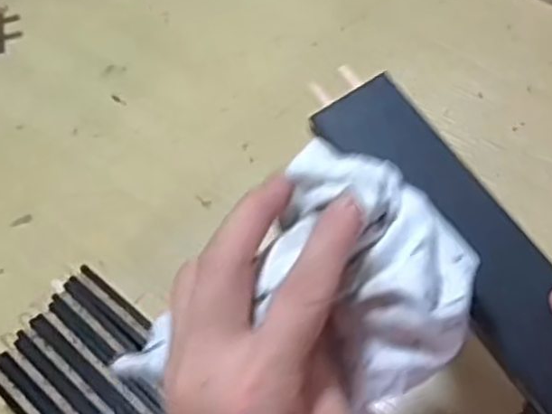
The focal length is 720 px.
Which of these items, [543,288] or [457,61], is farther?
[457,61]

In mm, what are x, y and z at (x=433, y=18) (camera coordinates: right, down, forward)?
(146, -176, 648)

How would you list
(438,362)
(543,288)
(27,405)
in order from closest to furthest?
1. (438,362)
2. (543,288)
3. (27,405)

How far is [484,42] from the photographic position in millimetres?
630

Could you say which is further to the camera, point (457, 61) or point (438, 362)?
point (457, 61)

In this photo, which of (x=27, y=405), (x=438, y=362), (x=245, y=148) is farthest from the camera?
(x=245, y=148)

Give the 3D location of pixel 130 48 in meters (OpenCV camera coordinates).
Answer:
(-0.132, -0.148, 0.687)

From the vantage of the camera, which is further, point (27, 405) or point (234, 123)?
point (234, 123)

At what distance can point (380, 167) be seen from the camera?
321mm

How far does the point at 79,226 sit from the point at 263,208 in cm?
35.6

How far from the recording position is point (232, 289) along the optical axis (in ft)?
0.929

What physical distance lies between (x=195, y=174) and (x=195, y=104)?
0.071 meters

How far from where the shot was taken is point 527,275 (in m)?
0.363

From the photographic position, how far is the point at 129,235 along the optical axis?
0.602 meters

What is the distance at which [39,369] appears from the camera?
51.5 cm

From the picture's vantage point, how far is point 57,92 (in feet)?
2.202

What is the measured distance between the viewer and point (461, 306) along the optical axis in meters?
0.291

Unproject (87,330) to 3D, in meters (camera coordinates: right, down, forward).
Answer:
(-0.126, 0.082, 0.527)

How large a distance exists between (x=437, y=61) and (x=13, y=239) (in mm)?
385

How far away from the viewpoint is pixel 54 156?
0.647 metres

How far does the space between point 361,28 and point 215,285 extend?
0.433 m

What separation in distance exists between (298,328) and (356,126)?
162 mm

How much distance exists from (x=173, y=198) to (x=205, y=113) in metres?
0.085
